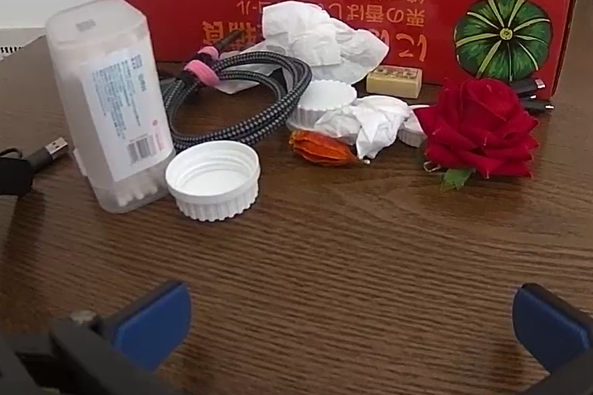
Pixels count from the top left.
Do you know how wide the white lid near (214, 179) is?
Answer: 4.0 centimetres
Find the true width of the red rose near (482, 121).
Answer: 5.4 centimetres
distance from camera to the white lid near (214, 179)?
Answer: 20.3 centimetres
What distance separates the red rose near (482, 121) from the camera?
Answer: 21.5 centimetres
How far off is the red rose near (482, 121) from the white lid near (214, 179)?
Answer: 11.9 centimetres
